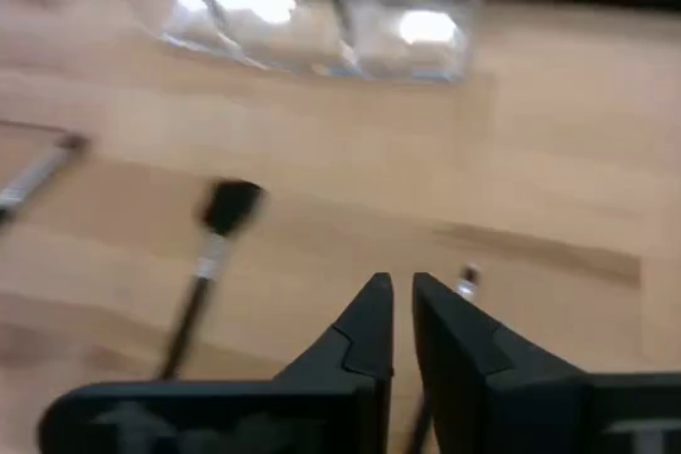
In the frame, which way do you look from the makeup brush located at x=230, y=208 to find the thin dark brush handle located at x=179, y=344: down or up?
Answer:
Down.
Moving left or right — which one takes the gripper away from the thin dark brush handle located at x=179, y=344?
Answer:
Right.
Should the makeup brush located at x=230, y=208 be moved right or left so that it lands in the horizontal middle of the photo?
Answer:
Right.
